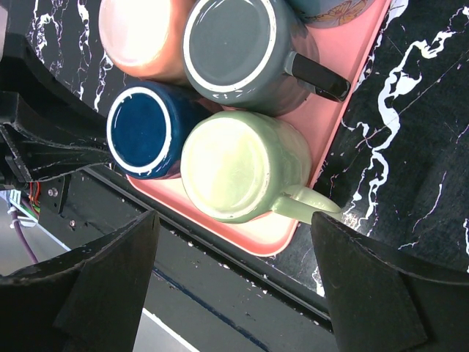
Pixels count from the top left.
1. Scanning the photo from top to bottom, which of the light green mug at (246,161) or the grey mug at (251,54) would you reach last?
the light green mug
2. With a dark bar growing down from the image's top, would the light green mug at (246,161) stay uncovered longer than the grey mug at (251,54)?
yes
3. Someone faces the lens and wants the dark blue mug at (152,117). Starting from the grey mug at (251,54), which way should they reach, their left or right?
right
4. To line the light green mug at (246,161) up horizontally with the dark blue mug at (152,117) in the image, which way should it not slide, left or right?
right
